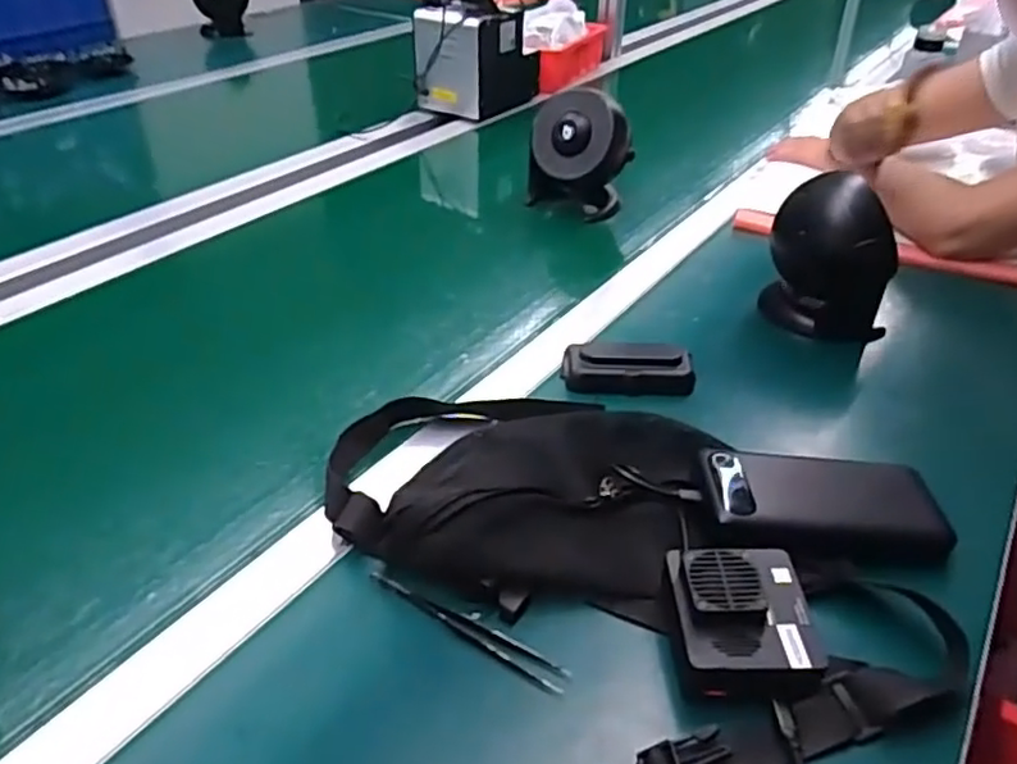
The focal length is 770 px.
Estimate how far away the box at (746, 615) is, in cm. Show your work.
Opposite edges: (674, 651), (824, 651)
True size across the view ≈ 8.2 cm
Apparent size = 824 - 674 = 150 px
Depth = focal length * true size / apparent size = 770 * 8.2 / 150 = 42.1 cm
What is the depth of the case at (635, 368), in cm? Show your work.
Opposite edges: (561, 366), (694, 371)
True size across the view ≈ 11.0 cm
Apparent size = sqrt((694 - 561)^2 + (371 - 366)^2) = 133 px
Depth = focal length * true size / apparent size = 770 * 11.0 / 133 = 63.7 cm
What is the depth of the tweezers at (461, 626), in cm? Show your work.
Opposite edges: (373, 572), (563, 689)
True size across the view ≈ 12.6 cm
Apparent size = sqrt((563 - 373)^2 + (689 - 572)^2) = 223 px
Depth = focal length * true size / apparent size = 770 * 12.6 / 223 = 43.5 cm
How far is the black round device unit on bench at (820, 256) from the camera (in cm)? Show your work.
Opposite edges: (834, 171), (834, 341)
True size across the view ≈ 15.4 cm
Apparent size = 341 - 171 = 170 px
Depth = focal length * true size / apparent size = 770 * 15.4 / 170 = 69.8 cm
